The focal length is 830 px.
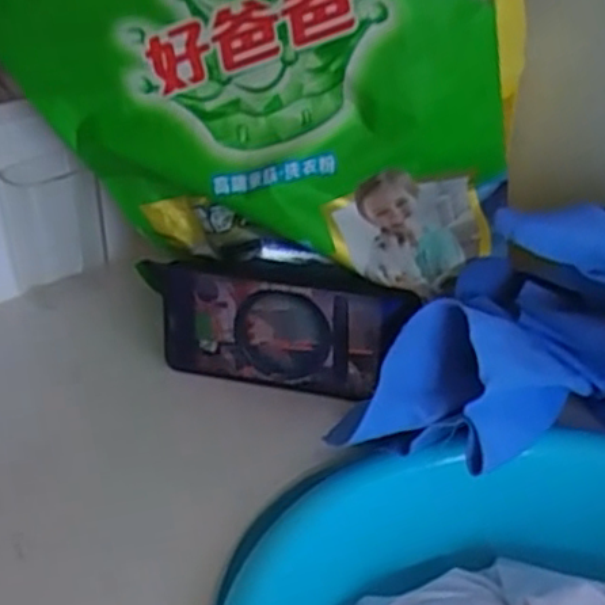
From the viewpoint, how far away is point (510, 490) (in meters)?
0.495

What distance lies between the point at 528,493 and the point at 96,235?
36.5cm

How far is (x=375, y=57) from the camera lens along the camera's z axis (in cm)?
45.9

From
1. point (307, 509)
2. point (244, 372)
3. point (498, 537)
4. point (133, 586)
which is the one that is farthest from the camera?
point (244, 372)

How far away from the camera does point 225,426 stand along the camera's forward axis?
52.2 cm

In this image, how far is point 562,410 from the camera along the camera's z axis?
0.506 m

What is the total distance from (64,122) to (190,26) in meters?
0.124

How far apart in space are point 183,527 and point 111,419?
4.48 inches

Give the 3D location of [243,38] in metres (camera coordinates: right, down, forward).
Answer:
(-0.034, -0.152, 0.483)

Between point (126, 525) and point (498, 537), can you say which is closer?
point (126, 525)

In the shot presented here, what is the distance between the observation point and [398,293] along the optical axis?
51.3 cm

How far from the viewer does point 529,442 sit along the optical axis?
482 millimetres

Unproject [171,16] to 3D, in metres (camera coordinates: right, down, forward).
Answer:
(-0.074, -0.162, 0.472)

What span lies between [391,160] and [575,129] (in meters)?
0.201

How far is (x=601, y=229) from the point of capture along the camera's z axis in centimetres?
42.2

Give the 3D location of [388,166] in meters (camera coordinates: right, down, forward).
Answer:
(0.051, -0.082, 0.504)

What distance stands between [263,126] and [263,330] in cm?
12.7

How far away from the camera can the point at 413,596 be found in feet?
1.498

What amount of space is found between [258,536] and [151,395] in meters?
0.151

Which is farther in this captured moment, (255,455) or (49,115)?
(49,115)

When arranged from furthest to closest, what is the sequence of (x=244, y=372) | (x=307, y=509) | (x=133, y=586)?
(x=244, y=372)
(x=307, y=509)
(x=133, y=586)

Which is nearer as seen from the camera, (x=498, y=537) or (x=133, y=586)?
(x=133, y=586)

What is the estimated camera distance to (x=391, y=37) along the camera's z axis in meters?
0.453
